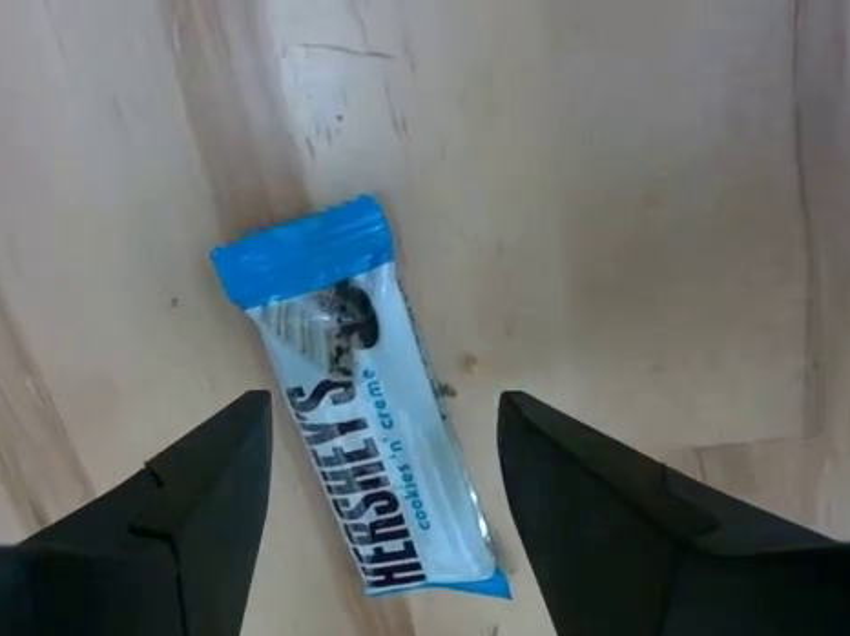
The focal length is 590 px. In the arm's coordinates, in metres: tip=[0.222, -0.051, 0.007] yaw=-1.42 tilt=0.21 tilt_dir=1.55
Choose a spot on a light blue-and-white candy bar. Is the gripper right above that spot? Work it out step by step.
Light blue-and-white candy bar: pixel (369, 443)
Where the gripper would land: (404, 409)
Gap right in the image ≈ -0.006 m
Gap up in the image ≈ -0.008 m
Image right, in the arm's axes = (cos(yaw), sin(yaw)) = (cos(-1.42), sin(-1.42)) = (0.150, -0.989)
Image up, in the arm's axes = (-sin(yaw), cos(yaw)) = (0.989, 0.150)
Move = gap right × image right + gap up × image up = -0.006 × (0.150, -0.989) + (-0.008) × (0.989, 0.150) = (-0.009, 0.005) m
Goal = tip + move = (0.222, -0.051) + (-0.009, 0.005) = (0.213, -0.046) m
Distance to move = √((-0.009)² + 0.005²) = 0.010 m
Lined up (within 0.02 m)? 0.010 < 0.02, so yes
